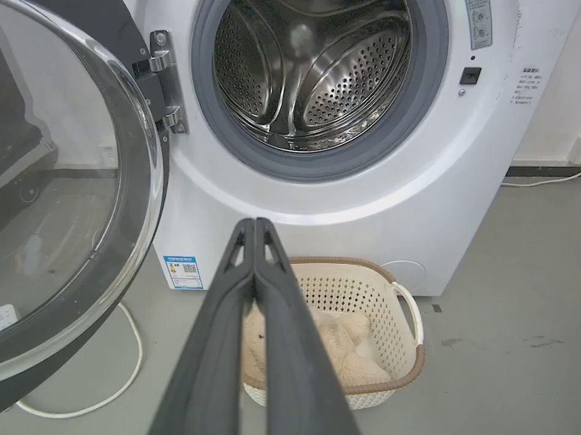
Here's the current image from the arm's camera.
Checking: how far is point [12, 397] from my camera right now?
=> 10.9 inches.
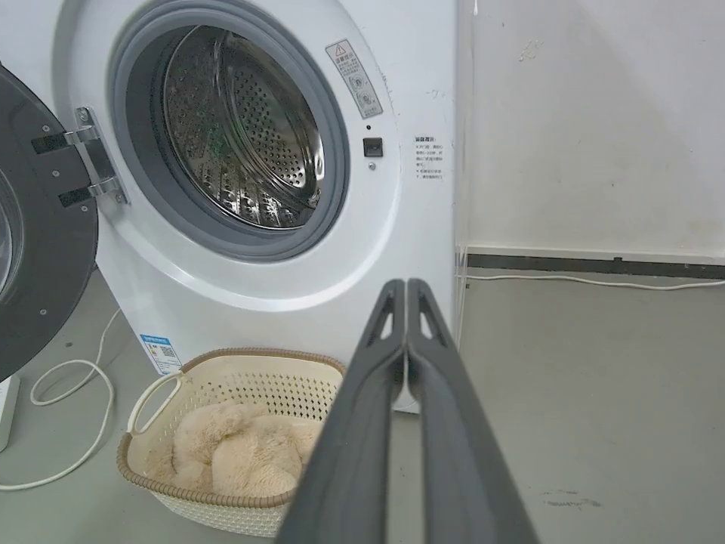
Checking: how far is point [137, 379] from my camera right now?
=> 33.7 inches.
